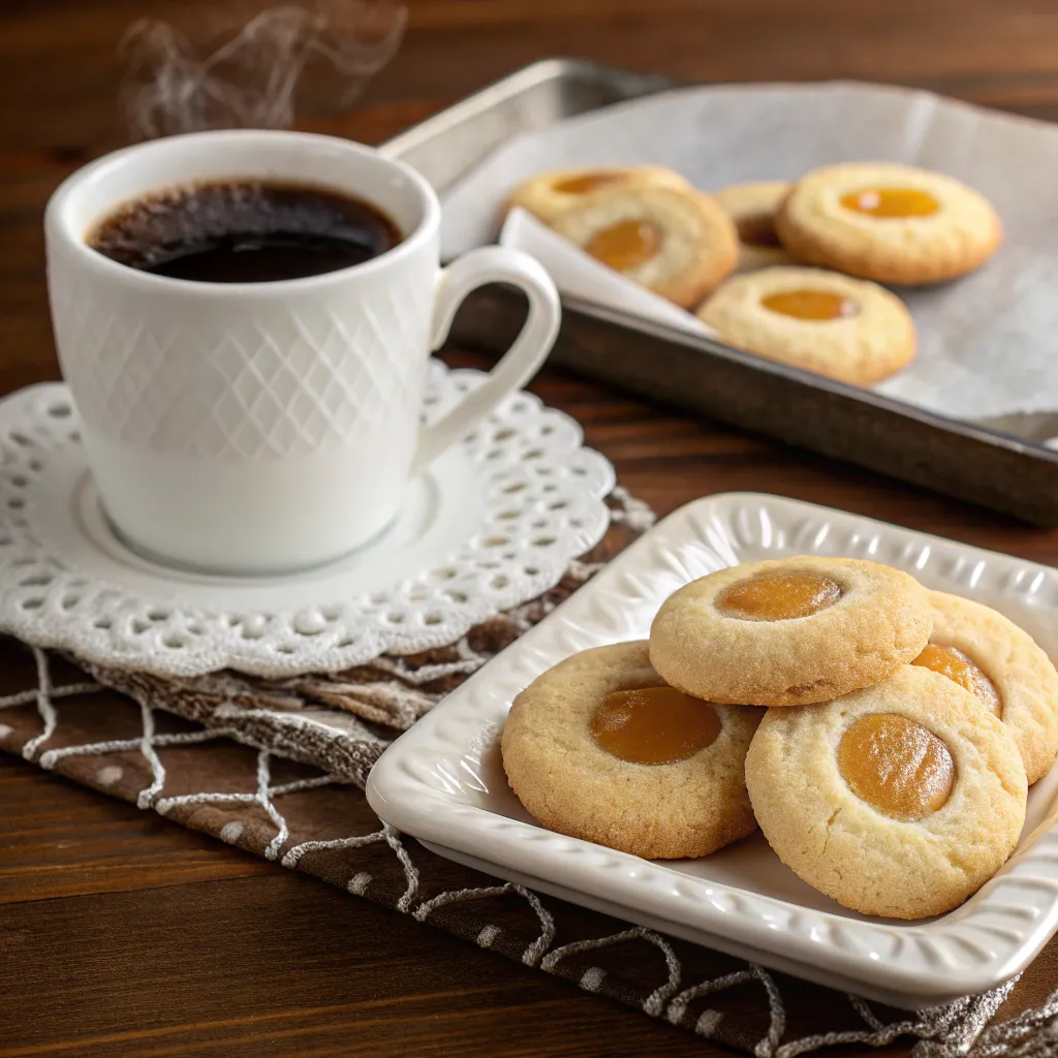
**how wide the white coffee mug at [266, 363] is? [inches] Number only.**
4.2

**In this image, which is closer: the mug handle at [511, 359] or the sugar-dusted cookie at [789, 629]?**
sugar-dusted cookie

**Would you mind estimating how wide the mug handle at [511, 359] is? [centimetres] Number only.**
2.7

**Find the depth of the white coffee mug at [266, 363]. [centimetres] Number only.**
46.3

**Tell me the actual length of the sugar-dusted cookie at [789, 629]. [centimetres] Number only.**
5.3

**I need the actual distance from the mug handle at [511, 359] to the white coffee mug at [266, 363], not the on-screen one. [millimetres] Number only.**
71

